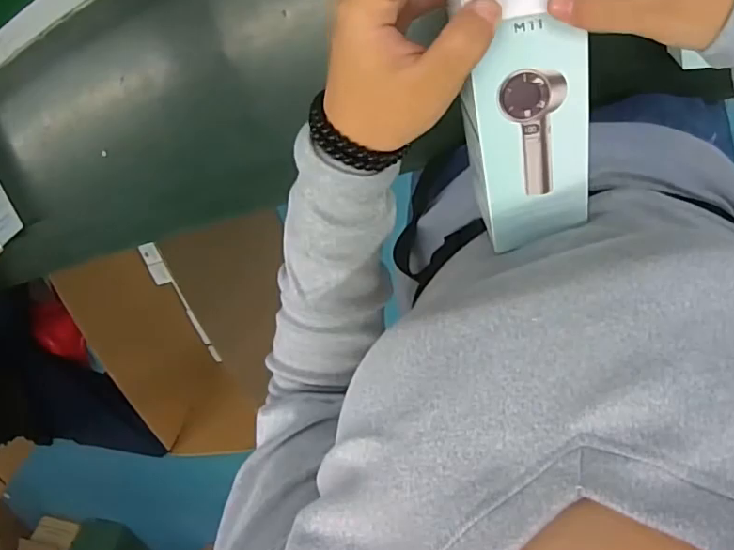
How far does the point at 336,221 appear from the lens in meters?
0.303

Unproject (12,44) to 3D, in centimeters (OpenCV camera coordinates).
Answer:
(-47.2, -27.0, 59.7)

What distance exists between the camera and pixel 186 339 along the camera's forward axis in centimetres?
152.5

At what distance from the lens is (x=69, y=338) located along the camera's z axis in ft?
4.553

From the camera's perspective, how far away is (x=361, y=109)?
26.0cm

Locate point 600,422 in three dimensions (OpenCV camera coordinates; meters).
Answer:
(0.077, 0.052, 0.182)

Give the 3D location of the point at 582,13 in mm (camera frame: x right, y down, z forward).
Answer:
(88, -111, 215)

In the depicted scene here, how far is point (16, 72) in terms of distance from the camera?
0.618 m

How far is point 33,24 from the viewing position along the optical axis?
1.877 ft

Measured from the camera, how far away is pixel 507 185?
0.306 m

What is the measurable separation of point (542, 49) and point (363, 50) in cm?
8.7

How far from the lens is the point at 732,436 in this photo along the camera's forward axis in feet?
0.506

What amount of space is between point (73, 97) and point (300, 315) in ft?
1.599

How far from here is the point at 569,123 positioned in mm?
281
